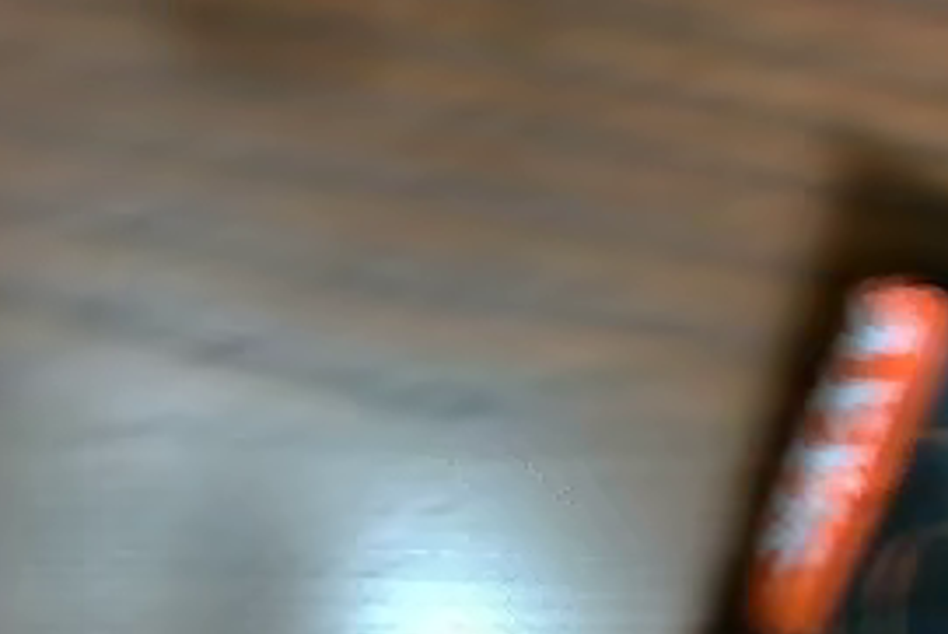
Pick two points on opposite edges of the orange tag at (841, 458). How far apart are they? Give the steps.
True span ≈ 1.7 cm
Endpoints: (798, 441), (898, 482)
Span in the image = √((898 - 798)² + (482 - 441)²) = 108 px
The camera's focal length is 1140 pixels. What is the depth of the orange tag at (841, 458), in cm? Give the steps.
Distance from the camera = focal length · true span / span in the image = 1140 · 1.7 / 108 = 17.9 cm
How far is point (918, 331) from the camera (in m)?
0.177
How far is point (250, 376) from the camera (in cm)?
18.4
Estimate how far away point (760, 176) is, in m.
0.190
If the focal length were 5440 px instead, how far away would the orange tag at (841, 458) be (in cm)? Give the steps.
Distance from the camera = focal length · true span / span in the image = 5440 · 1.7 / 108 = 85.6 cm
